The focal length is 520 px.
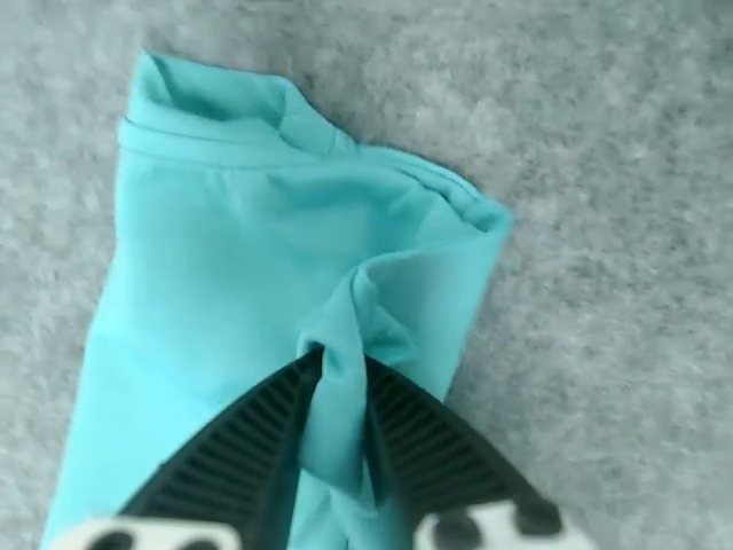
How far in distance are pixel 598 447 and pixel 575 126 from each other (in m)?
0.098

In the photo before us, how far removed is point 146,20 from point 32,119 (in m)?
0.060

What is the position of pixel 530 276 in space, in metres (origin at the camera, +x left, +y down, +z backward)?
(-0.052, 0.000, -0.161)

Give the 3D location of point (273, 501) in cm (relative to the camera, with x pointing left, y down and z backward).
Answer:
(1.5, 3.8, -8.7)

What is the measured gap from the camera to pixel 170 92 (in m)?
0.156

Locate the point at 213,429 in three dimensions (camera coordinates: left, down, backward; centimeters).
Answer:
(2.9, 2.9, -9.9)

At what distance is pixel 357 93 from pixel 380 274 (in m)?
0.065

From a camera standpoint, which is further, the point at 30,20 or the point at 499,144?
the point at 30,20

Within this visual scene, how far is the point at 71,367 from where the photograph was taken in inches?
7.96

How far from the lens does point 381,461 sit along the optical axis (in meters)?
0.097

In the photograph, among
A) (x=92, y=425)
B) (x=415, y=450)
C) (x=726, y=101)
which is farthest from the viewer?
(x=92, y=425)

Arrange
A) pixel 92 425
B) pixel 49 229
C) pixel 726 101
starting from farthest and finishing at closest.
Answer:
pixel 49 229, pixel 92 425, pixel 726 101

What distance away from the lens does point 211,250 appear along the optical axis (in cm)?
15.6

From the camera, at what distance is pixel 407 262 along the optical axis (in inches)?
5.61

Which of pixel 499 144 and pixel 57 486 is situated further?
pixel 57 486

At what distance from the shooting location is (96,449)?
0.179 meters

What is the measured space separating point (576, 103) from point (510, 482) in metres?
0.116

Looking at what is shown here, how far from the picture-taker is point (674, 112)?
149mm

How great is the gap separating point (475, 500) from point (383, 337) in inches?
2.60

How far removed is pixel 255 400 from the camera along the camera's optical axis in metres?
0.110

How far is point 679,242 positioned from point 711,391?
0.044 metres

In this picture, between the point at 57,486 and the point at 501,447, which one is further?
the point at 57,486

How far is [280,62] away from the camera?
0.173 m
